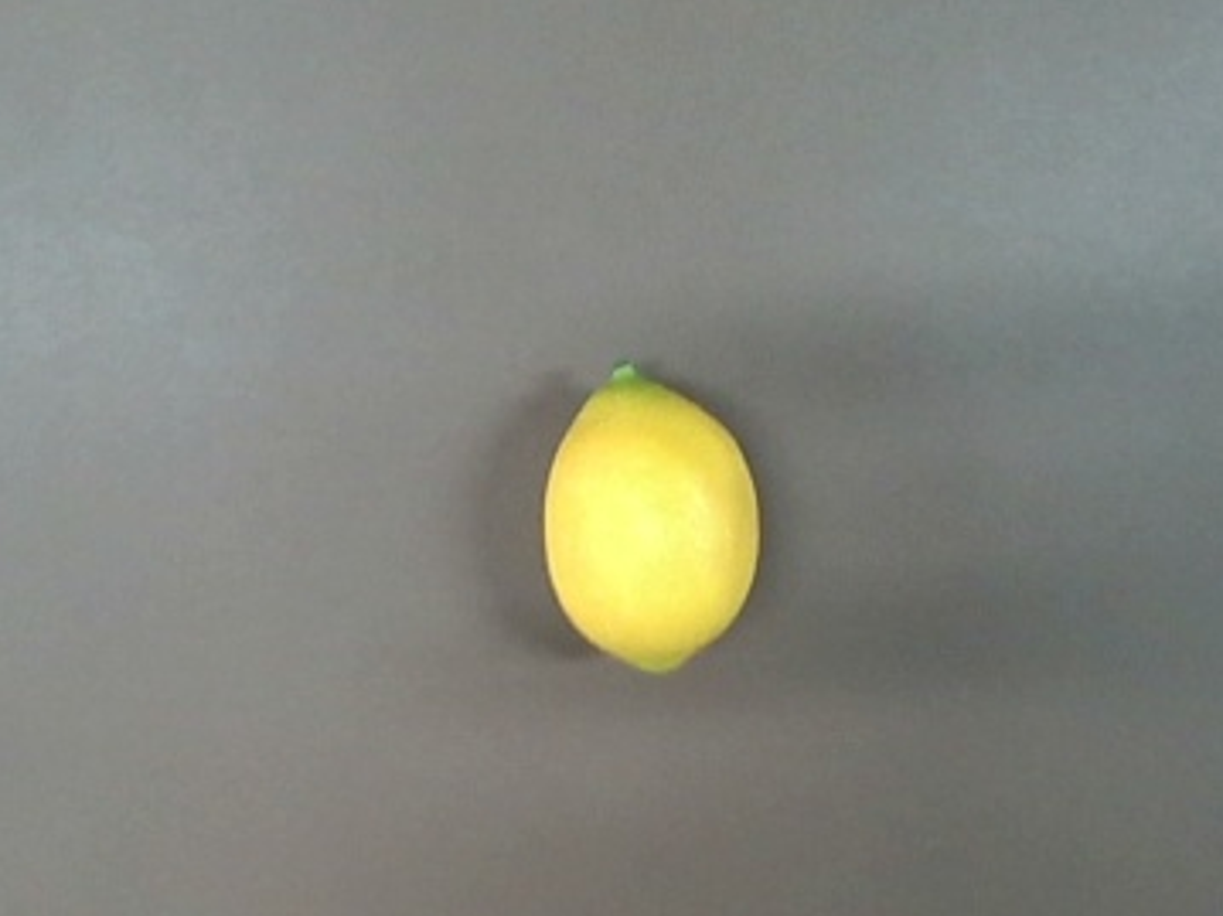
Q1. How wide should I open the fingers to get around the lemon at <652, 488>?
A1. Best guess: 2.8 in.

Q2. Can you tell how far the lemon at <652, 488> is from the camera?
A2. 15.1 in or so.

